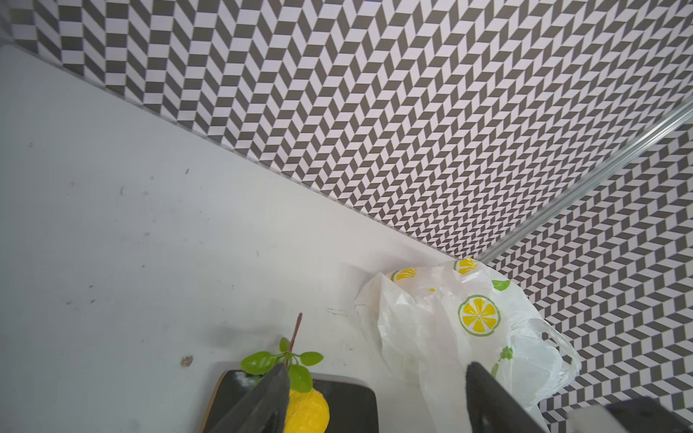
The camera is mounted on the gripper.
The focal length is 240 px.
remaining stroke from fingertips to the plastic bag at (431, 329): 19 centimetres
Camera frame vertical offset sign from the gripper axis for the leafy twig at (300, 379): down
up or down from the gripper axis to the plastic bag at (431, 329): down
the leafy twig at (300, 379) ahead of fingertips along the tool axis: 11 centimetres
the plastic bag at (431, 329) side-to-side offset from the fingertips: 9 centimetres to the right
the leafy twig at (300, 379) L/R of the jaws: left
